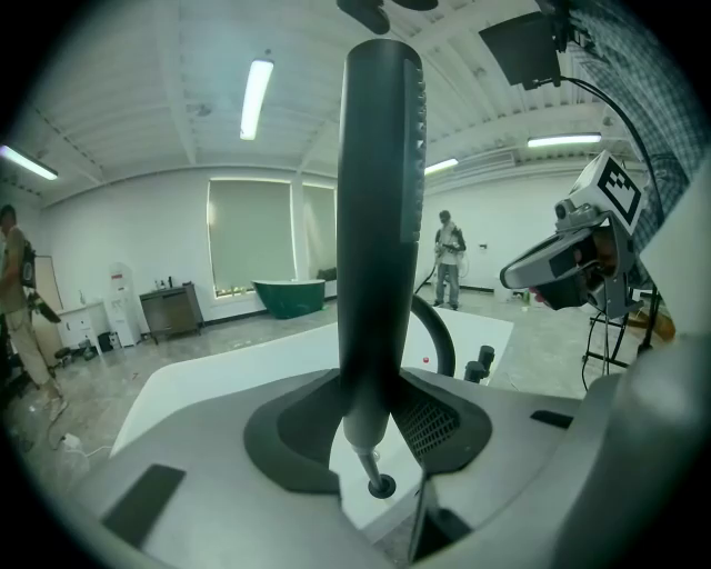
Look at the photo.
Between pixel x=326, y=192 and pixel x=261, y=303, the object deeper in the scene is pixel x=326, y=192.
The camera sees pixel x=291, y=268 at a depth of three hundred forty-one centimetres.
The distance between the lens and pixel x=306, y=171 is two hundred ninety-nine centimetres.
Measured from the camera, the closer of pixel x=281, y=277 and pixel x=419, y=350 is pixel x=419, y=350.
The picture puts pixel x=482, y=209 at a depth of three hundred twenty-two centimetres.
